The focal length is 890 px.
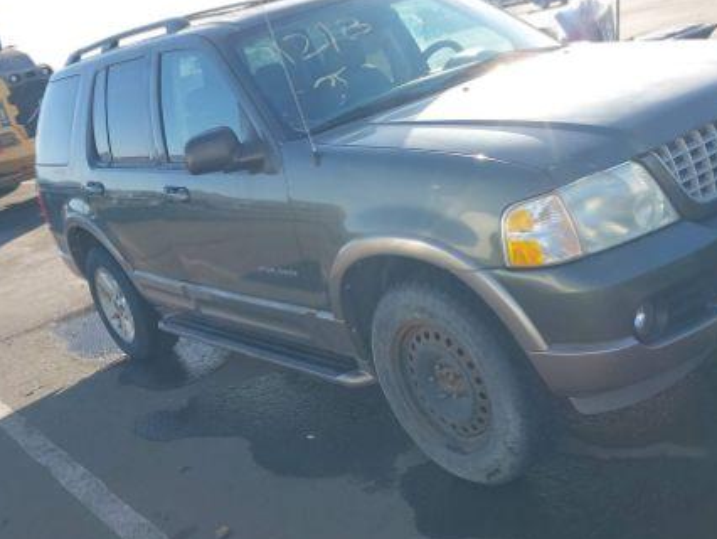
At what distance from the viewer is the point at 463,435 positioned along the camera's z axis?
3592 millimetres

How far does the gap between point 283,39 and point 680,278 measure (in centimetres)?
224

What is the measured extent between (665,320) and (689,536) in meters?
0.75

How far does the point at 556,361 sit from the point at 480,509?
0.82 metres

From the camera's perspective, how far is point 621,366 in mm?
2918

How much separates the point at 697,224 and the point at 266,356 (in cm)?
223

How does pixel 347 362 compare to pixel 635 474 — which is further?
pixel 347 362

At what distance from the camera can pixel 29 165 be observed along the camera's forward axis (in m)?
13.0

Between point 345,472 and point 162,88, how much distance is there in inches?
86.7

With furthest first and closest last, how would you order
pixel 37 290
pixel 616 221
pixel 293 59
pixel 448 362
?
1. pixel 37 290
2. pixel 293 59
3. pixel 448 362
4. pixel 616 221

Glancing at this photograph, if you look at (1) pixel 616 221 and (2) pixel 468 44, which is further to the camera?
(2) pixel 468 44

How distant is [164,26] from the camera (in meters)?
5.00

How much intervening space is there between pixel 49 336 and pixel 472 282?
510 cm

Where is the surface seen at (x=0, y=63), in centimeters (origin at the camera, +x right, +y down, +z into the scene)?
(-533, -308, 1354)

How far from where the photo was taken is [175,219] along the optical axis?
15.6ft

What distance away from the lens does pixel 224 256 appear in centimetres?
449

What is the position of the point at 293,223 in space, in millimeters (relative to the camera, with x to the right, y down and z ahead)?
(-279, -200, 3875)

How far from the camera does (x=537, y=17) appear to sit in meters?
29.7

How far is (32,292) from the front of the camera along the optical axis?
883cm

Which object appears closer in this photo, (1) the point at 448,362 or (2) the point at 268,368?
(1) the point at 448,362

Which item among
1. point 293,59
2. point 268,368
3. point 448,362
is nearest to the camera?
point 448,362

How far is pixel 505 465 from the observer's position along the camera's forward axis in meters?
3.41

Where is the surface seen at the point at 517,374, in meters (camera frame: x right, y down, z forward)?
(0.58, 0.38, 3.25)
